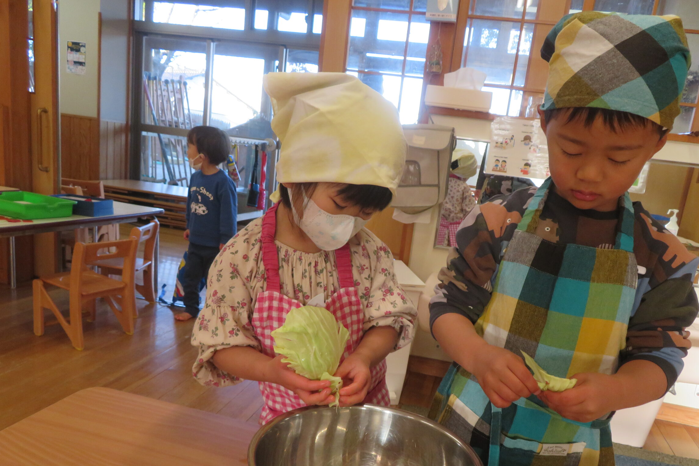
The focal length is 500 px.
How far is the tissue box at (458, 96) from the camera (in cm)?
288.9
